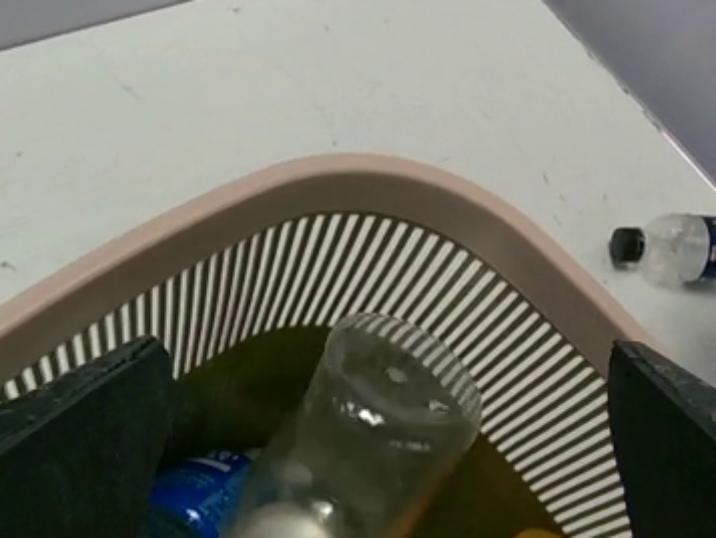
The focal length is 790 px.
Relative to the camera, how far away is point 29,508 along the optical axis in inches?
3.91

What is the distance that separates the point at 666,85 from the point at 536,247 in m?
0.639

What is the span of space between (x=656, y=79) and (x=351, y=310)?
24.81 inches

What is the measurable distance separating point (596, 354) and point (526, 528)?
11.0 centimetres

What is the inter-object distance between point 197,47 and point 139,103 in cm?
7.9

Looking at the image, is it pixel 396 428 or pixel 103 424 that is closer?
pixel 103 424

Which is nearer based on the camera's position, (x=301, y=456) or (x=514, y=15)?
(x=301, y=456)

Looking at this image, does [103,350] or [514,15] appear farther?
[514,15]

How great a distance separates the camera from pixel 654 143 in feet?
2.506

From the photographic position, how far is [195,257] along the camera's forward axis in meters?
0.246

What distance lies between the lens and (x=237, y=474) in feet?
1.247

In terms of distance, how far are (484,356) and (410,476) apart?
2.24 inches

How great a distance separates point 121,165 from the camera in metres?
0.588

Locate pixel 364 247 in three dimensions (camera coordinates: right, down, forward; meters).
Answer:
(0.003, -0.008, 0.292)

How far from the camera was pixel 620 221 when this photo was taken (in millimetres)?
699

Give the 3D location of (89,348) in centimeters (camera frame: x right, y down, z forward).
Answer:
(-8.0, 2.4, 24.0)

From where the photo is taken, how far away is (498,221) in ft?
0.880

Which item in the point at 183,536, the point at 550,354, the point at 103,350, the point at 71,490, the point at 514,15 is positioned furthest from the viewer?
the point at 514,15

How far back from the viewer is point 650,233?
26.18 inches

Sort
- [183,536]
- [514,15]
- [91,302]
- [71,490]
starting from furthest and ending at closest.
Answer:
1. [514,15]
2. [183,536]
3. [91,302]
4. [71,490]

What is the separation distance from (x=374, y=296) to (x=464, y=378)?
0.050m

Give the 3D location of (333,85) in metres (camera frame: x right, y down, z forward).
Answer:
(-0.020, -0.158, 0.684)

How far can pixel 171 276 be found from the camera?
0.804ft
